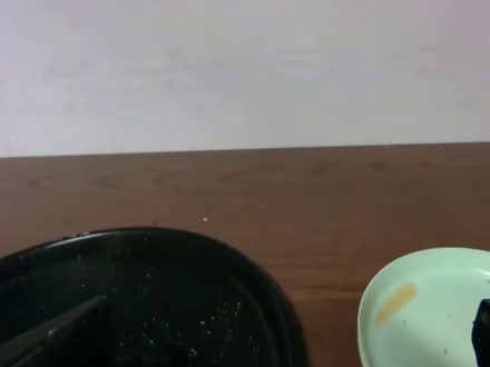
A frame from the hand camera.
fingertip distance (the plate located at (425, 293)) ... 241 millimeters.
